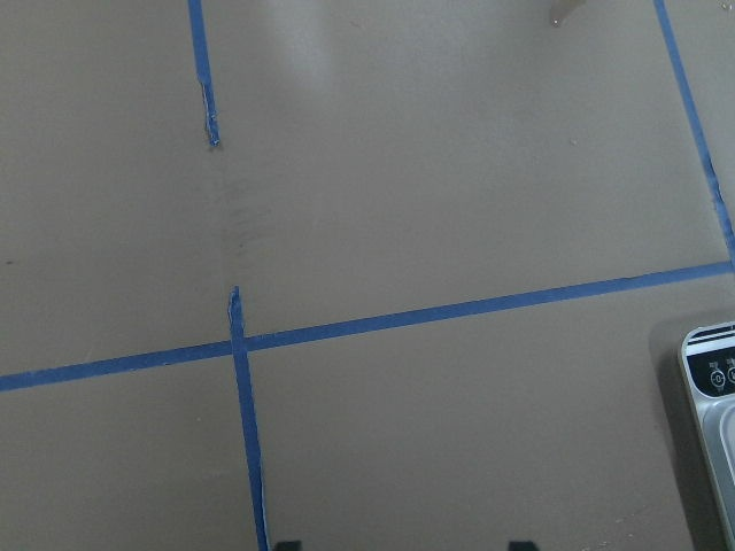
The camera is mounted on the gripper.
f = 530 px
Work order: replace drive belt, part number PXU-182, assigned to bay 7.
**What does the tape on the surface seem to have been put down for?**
Marking out areas of the surface.

**Range to pixel (543, 131)? Give it in inches.**
17.2 inches

**Taking 40 inches as the threshold, is the scale at pixel (711, 389) beyond it from the camera?**
no

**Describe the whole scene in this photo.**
A plain, dull grey-brown surface is seen from above, with strips of blue tape dividing it into sections. One vertical line of tape has a gap in it. A silvery device with a black panel is partly in view at the right edge, and two dark, blurry tips show at the bottom edge.

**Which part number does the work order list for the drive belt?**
The work order lists part number PXU-182.

